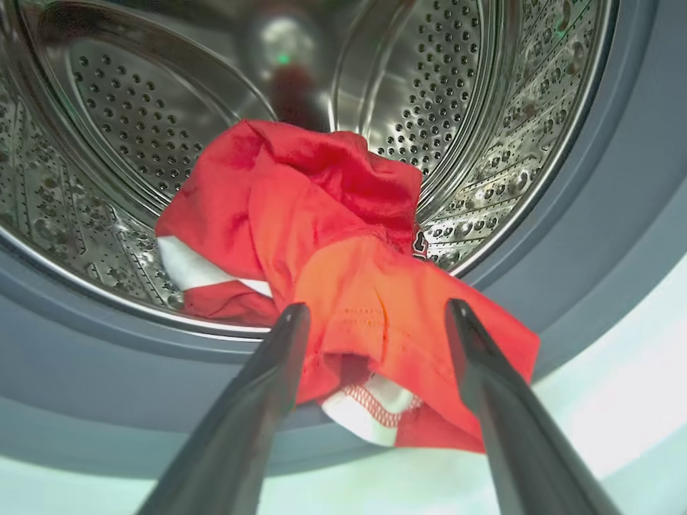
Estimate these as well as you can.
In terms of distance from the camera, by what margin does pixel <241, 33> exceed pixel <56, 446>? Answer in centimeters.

22.7 cm

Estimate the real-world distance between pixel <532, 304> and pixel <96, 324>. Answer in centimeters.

18.7 cm

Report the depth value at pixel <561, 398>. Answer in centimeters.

14.9 cm

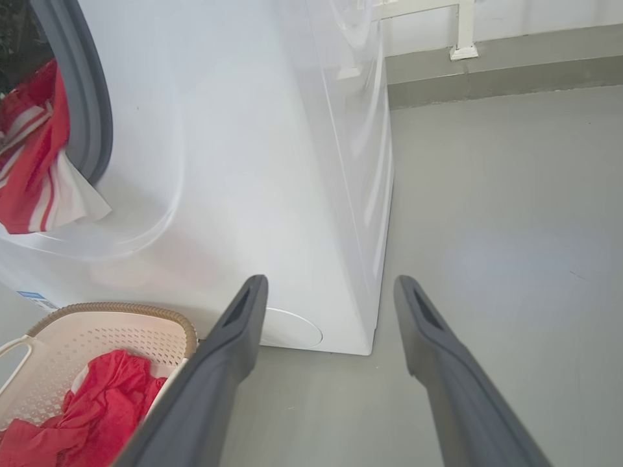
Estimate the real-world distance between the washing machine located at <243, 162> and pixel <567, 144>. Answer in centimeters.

64.3 cm

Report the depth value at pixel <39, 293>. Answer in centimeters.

47.4 cm

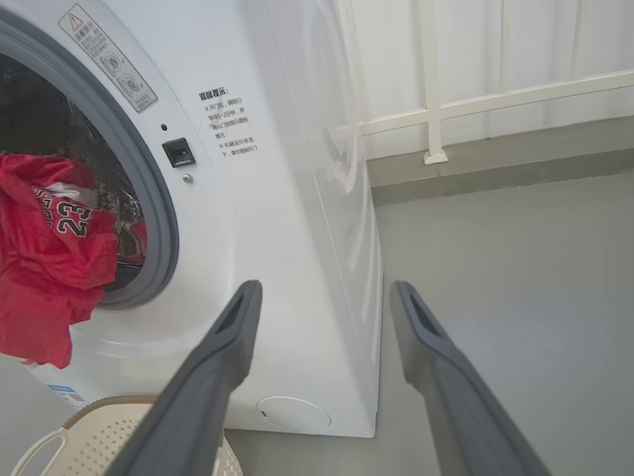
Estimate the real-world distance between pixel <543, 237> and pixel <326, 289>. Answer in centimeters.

62.1 cm

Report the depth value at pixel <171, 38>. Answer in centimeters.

19.1 cm

